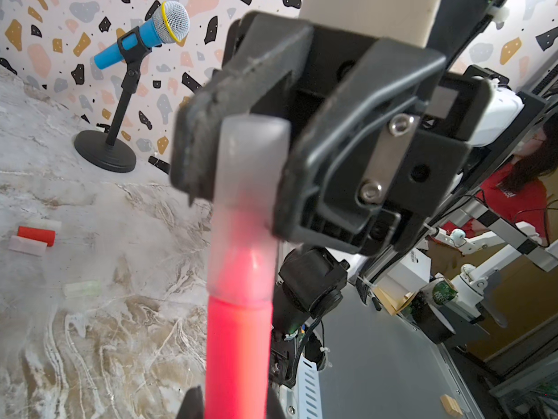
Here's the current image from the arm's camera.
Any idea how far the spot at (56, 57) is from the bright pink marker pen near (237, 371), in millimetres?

816 mm

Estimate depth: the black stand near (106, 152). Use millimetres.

542 mm

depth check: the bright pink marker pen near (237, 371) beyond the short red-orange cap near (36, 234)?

no

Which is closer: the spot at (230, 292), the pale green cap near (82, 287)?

the spot at (230, 292)

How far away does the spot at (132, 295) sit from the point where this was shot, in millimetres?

356 mm

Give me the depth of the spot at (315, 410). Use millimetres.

404 mm

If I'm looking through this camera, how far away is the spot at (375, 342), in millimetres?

640 mm

